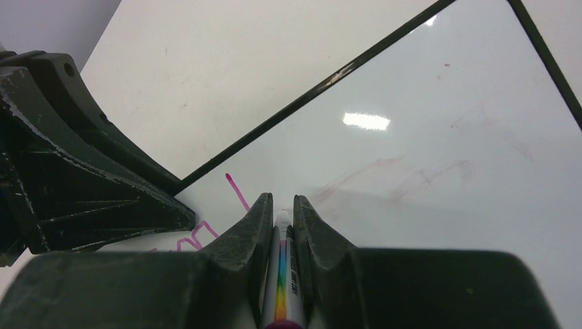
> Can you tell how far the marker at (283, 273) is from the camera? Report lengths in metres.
Around 0.086 m.
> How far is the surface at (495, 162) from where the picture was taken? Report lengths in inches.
Around 7.1 in.
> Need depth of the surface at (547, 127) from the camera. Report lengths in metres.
Around 0.172 m.
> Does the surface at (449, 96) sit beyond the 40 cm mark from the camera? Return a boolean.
False
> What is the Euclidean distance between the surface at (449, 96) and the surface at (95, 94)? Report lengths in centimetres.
Around 58.6 cm.
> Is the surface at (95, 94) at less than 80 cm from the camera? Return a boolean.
True
